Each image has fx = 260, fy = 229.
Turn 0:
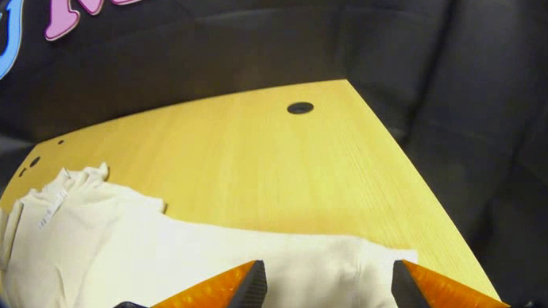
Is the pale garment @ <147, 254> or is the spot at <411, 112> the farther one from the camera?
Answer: The spot at <411, 112>.
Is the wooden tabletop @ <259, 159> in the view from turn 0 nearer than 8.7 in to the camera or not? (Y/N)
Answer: N.
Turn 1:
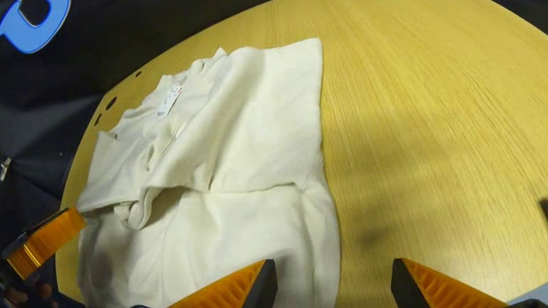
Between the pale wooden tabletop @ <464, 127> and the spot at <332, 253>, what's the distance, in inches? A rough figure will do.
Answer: 7 in.
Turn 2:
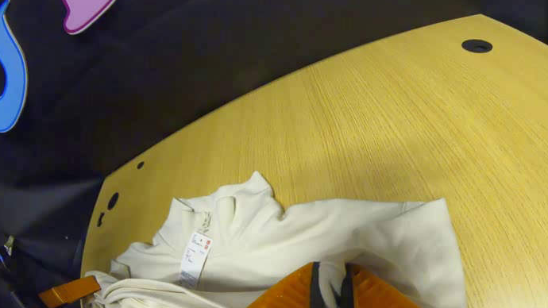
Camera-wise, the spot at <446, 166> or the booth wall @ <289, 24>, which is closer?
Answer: The spot at <446, 166>.
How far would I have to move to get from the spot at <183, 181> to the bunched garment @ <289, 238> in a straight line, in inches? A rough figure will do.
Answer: 11 in.
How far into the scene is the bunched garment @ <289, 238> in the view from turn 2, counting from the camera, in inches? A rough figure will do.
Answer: 9 in.
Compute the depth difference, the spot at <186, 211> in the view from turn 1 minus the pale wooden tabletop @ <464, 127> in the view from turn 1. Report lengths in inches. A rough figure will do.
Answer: 3 in.
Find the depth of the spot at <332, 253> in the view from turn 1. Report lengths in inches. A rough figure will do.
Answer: 7 in.
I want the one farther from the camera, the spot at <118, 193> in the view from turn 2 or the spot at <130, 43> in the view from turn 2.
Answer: The spot at <118, 193> in the view from turn 2.
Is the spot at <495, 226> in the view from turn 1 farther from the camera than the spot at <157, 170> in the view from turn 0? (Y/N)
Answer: N.
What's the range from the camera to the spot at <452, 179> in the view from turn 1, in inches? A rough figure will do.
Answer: 7 in.
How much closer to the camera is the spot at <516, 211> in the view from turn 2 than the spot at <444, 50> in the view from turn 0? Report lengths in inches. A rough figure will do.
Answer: 11 in.
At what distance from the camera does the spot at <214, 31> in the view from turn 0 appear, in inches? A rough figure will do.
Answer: 19 in.
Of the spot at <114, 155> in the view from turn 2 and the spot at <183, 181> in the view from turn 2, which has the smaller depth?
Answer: The spot at <183, 181> in the view from turn 2.
